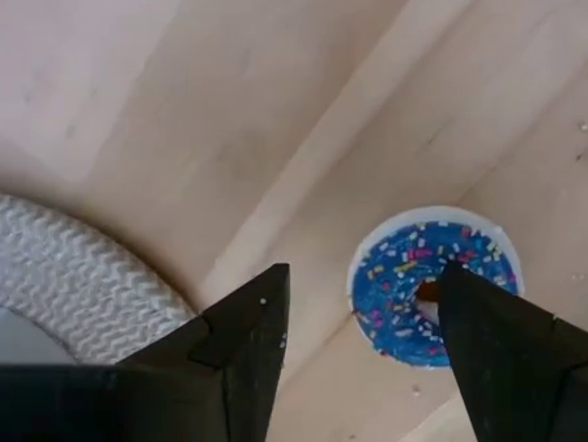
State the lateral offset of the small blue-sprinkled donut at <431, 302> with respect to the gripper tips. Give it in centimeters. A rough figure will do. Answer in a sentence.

In the left-right direction, the small blue-sprinkled donut at <431, 302> is displaced from the claw by 2 cm right.

